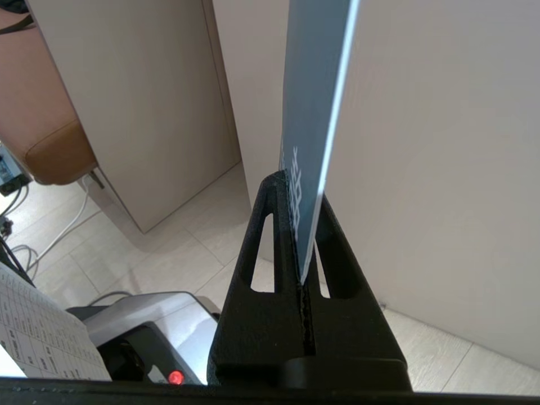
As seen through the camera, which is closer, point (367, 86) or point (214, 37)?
point (367, 86)

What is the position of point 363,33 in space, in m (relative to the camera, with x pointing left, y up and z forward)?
(-0.104, 0.188, 0.406)

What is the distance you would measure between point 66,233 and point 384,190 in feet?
3.229

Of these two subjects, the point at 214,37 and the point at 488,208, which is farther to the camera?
the point at 214,37

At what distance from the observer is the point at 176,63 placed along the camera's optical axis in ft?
2.856

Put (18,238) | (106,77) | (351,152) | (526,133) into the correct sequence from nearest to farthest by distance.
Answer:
1. (526,133)
2. (351,152)
3. (106,77)
4. (18,238)

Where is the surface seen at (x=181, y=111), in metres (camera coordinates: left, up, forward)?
(0.235, 0.244, 0.961)

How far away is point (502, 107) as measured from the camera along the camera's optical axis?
395mm

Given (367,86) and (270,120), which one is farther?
(270,120)

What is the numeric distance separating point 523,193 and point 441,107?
0.160 meters

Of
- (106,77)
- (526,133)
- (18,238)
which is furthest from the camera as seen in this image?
(18,238)

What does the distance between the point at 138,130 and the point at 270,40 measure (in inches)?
20.90

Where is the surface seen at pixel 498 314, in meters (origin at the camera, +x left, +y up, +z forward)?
(-0.424, -0.208, 0.684)

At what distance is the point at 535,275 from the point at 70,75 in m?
0.900

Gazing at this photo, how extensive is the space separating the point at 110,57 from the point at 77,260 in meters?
0.613

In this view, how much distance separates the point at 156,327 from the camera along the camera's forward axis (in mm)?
665

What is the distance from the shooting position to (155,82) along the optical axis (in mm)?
856

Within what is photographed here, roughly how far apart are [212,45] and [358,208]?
57.7cm

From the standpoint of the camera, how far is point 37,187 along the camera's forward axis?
1244 mm

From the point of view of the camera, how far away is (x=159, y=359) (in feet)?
2.097

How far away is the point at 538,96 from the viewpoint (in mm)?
370

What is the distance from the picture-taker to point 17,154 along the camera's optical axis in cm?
76.5

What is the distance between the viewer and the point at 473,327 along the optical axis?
0.764 m
